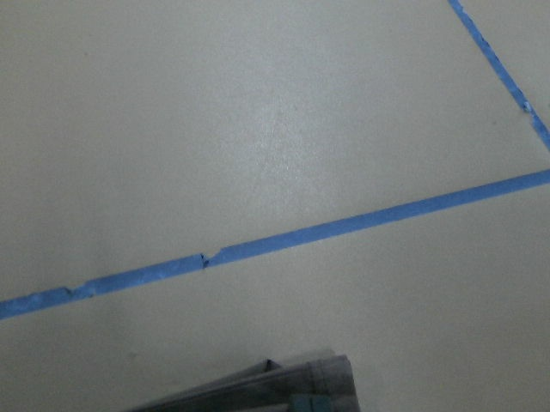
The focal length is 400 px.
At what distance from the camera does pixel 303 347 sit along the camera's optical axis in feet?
0.730

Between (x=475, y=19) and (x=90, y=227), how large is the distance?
1.200ft

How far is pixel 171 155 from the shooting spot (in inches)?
10.74

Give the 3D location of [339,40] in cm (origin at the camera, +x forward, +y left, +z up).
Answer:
(33.5, -5.3, 13.9)

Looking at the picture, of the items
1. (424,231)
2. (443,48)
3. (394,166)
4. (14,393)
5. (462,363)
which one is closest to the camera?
(14,393)

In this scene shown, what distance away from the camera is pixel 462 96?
0.316 metres

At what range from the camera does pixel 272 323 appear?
0.227 metres

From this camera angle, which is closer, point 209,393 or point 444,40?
point 209,393

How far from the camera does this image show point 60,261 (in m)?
0.235

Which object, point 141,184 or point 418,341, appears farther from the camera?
point 141,184

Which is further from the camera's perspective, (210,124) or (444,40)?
(444,40)

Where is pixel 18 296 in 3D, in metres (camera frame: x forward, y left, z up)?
(0.224, 0.145, -0.052)

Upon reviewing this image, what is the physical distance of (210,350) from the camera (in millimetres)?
219

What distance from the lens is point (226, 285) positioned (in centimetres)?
23.6

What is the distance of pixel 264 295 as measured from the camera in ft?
0.768

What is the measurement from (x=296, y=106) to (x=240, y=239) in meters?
0.115

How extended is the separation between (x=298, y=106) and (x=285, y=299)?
0.147m

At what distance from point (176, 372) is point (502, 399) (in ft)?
0.588

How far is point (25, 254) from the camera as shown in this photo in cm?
23.5

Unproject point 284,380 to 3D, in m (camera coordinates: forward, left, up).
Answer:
(0.209, -0.005, -0.093)

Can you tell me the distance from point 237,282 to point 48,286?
10.8 centimetres

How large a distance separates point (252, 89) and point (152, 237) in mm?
136

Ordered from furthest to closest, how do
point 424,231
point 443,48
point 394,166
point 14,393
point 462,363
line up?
point 443,48, point 394,166, point 424,231, point 462,363, point 14,393
